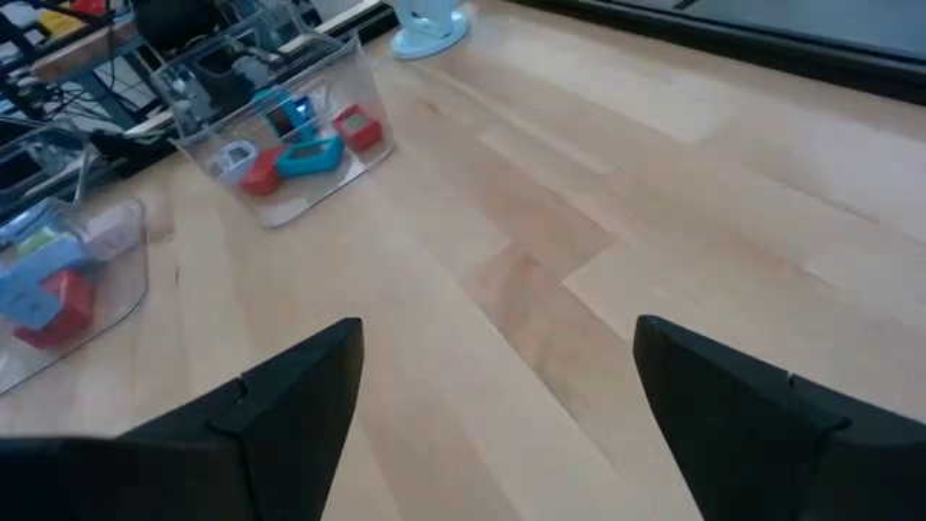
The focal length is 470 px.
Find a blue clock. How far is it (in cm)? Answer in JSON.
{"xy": [310, 158], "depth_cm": 44.1}
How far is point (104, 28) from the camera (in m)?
1.558
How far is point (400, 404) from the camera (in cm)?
26.0
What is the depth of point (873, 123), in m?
0.285
